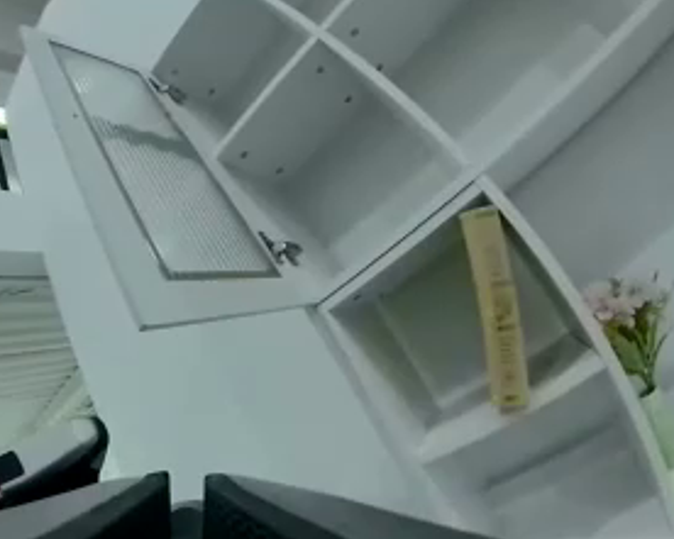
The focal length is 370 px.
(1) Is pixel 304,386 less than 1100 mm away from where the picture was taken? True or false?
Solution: True
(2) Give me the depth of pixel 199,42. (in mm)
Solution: That's 750 mm.
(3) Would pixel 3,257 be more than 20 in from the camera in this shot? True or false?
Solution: True
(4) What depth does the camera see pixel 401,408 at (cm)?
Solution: Depth: 56.2 cm.
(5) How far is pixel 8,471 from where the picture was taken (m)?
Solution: Looks like 0.143 m.
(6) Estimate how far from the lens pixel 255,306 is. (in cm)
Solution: Its depth is about 43.6 cm.
